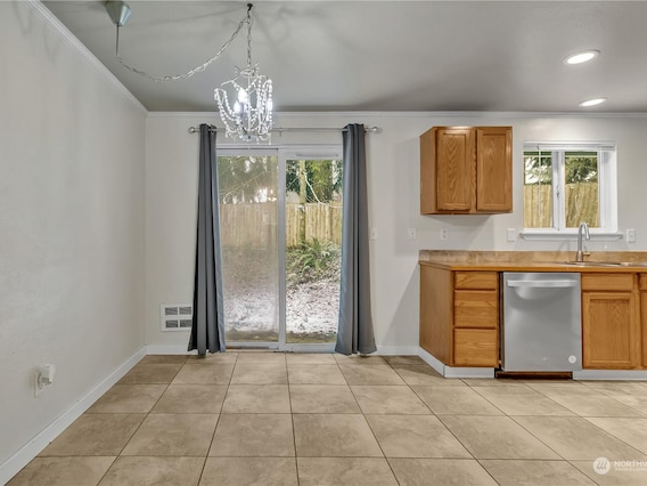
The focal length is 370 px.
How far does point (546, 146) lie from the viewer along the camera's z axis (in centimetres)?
388

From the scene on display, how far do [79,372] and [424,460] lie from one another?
7.20 ft

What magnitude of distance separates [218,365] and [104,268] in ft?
4.29

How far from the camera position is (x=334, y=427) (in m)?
2.27

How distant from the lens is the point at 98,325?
8.74 feet

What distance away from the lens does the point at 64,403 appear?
7.22ft

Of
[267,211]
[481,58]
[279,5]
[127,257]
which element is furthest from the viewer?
[267,211]

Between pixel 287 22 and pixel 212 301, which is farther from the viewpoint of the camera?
pixel 212 301

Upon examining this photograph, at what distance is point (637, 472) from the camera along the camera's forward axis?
6.21ft

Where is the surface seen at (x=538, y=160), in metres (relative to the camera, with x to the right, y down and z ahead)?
(2.23, -0.86, 3.90)

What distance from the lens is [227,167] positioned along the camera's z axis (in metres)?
3.83

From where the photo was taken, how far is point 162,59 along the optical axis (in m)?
2.60

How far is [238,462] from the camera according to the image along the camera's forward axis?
1.88m

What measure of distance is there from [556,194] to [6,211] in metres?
4.50

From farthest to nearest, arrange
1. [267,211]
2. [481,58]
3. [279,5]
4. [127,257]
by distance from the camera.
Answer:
[267,211], [127,257], [481,58], [279,5]

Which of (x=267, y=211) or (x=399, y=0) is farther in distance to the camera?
(x=267, y=211)

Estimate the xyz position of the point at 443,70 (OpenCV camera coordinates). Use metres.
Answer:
(0.92, -1.33, 2.86)

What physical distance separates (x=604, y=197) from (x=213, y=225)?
159 inches

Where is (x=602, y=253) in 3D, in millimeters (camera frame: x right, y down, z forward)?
(2818, 110, 3820)

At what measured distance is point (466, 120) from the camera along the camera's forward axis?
3834 millimetres

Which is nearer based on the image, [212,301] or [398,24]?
[398,24]

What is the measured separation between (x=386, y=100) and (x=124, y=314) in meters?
3.06

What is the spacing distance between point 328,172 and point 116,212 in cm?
204
